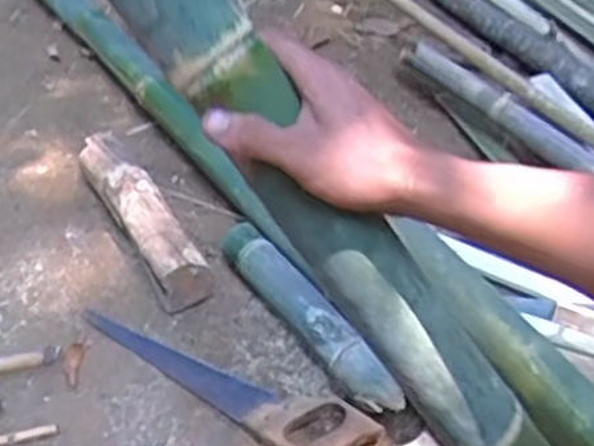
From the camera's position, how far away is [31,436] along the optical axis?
0.952 meters

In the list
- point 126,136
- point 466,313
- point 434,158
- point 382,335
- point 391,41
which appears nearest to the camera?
point 434,158

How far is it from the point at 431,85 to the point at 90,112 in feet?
2.264

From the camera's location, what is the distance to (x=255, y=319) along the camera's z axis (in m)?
1.122

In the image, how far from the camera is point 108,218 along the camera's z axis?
1.314 m

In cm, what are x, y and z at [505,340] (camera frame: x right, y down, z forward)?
(20.4, 11.4, 79.2)

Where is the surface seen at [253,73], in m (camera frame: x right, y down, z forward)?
(-0.025, -0.086, 0.461)

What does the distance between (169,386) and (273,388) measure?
133 mm

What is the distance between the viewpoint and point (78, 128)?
1.541m

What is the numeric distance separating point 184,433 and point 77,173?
2.010ft

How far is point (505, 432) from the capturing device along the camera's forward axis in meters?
0.551

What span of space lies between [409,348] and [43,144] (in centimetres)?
116.0

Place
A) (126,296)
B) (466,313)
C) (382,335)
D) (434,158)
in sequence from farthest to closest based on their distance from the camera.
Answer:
(126,296) > (466,313) > (382,335) > (434,158)

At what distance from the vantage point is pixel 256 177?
48.2cm

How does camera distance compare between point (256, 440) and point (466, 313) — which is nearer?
point (466, 313)

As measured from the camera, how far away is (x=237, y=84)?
0.458 metres

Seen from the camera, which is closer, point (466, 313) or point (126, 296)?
point (466, 313)

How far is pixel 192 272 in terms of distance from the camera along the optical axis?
1.105 m

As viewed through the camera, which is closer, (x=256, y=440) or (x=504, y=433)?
(x=504, y=433)

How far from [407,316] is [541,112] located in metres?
0.969

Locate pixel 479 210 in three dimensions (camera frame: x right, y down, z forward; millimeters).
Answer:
(100, -7, 444)

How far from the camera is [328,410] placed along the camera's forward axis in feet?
3.226

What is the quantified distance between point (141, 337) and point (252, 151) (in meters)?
0.693
